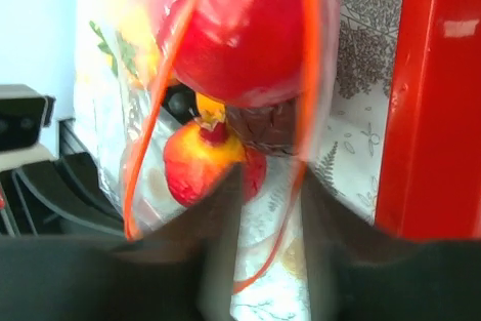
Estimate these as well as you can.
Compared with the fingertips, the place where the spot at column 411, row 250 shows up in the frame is lower.
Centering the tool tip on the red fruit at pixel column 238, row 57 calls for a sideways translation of 1.2 centimetres left.
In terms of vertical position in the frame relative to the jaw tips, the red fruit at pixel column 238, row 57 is further up.
